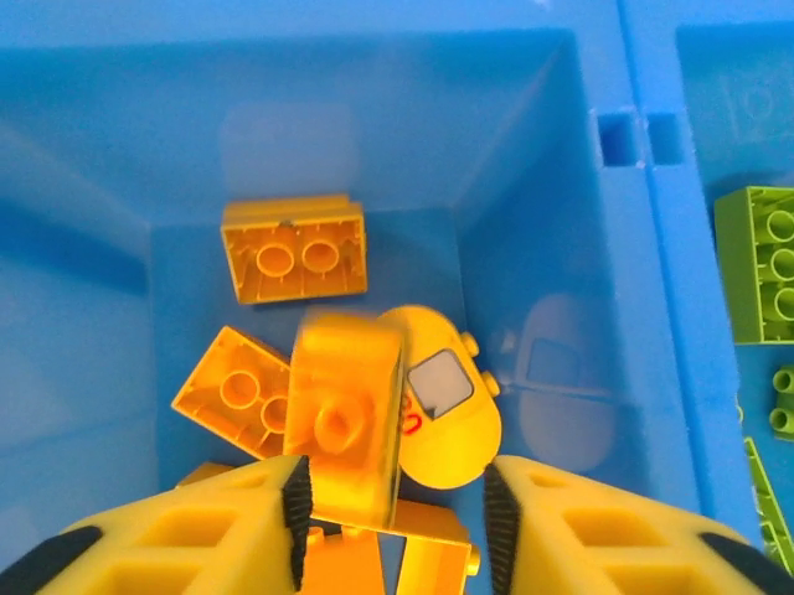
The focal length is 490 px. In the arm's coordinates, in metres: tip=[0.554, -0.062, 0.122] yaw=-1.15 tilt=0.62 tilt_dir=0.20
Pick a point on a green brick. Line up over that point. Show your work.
Green brick: pixel (753, 217)
Spot straight below the gripper: (378, 449)
Offset right in the picture ≈ 0.159 m
Offset up in the picture ≈ 0.080 m
Picture right, in the arm's axes = (cos(yaw), sin(yaw)) = (cos(-1.15), sin(-1.15)) = (0.408, -0.913)
Picture up, in the arm's axes = (-sin(yaw), cos(yaw)) = (0.913, 0.408)
Move = offset right × picture right + offset up × picture up = 0.159 × (0.408, -0.913) + 0.080 × (0.913, 0.408) = (0.138, -0.113) m
New position = tip + move = (0.554, -0.062) + (0.138, -0.113) = (0.692, -0.175) m
Distance to move = √(0.138² + (-0.113)²) = 0.178 m
Lined up before moving (within 0.02 m)? 0.178 ≥ 0.02, so no
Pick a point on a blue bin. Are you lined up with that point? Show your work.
Blue bin: pixel (478, 123)
Spot straight below the gripper: (378, 449)
Offset right in the picture ≈ 0.026 m
Offset up in the picture ≈ 0.086 m
Picture right, in the arm's axes = (cos(yaw), sin(yaw)) = (cos(-1.15), sin(-1.15)) = (0.408, -0.913)
Picture up, in the arm's axes = (-sin(yaw), cos(yaw)) = (0.913, 0.408)
Move = offset right × picture right + offset up × picture up = 0.026 × (0.408, -0.913) + 0.086 × (0.913, 0.408) = (0.089, 0.011) m
New position = tip + move = (0.554, -0.062) + (0.089, 0.011) = (0.643, -0.051) m
Distance to move = √(0.089² + 0.011²) = 0.090 m
Lined up (within 0.02 m)? 0.090 ≥ 0.02, so no
